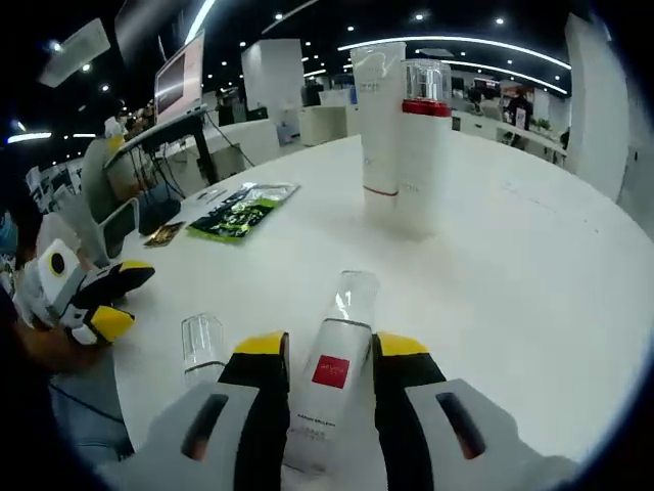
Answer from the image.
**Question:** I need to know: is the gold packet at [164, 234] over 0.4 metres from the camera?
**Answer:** no

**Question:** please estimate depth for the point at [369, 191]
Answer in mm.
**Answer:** 231 millimetres

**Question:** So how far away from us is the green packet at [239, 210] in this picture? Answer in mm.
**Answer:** 290 millimetres

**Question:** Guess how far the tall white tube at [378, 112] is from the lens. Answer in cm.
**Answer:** 17.0 centimetres

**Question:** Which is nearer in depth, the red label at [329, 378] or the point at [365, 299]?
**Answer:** the red label at [329, 378]

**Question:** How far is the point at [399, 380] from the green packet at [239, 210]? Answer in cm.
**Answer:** 29.0 centimetres

